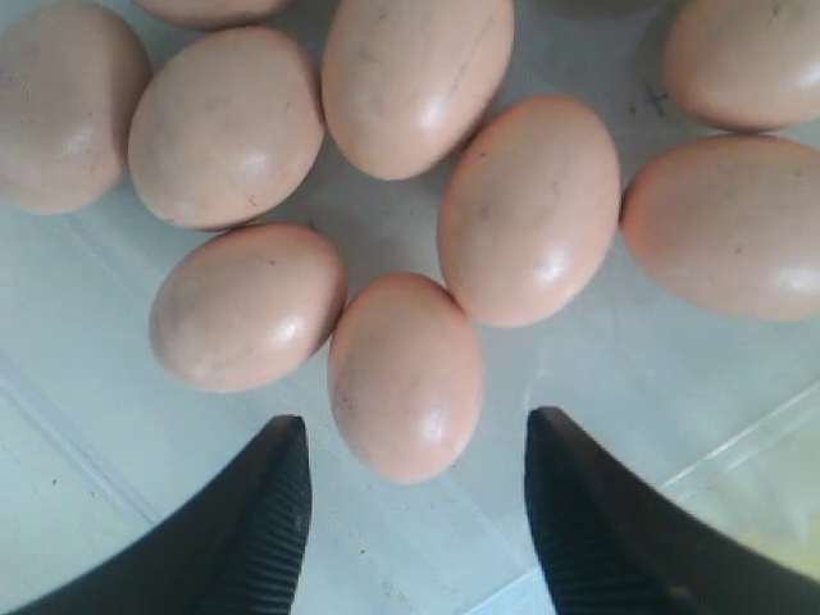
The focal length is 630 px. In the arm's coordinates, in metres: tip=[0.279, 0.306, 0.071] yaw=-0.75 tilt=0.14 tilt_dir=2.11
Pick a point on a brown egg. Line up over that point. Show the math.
Brown egg: pixel (405, 370)
Going straight down, the gripper lands at: (435, 365)
Offset right in the image ≈ -0.008 m
Offset up in the image ≈ -0.002 m
Image right, in the arm's axes = (cos(yaw), sin(yaw)) = (cos(-0.75), sin(-0.75)) = (0.732, -0.682)
Image up, in the arm's axes = (-sin(yaw), cos(yaw)) = (0.682, 0.732)
Move = offset right · image right + offset up · image up = -0.008 · (0.732, -0.682) + (-0.002) · (0.682, 0.732) = (-0.007, 0.004) m
New position = tip + move = (0.279, 0.306) + (-0.007, 0.004) = (0.272, 0.310) m
Length of the move = √((-0.007)² + 0.004²) = 0.008 m
Lined up to begin with (within 0.02 m)? 0.008 < 0.02, so yes
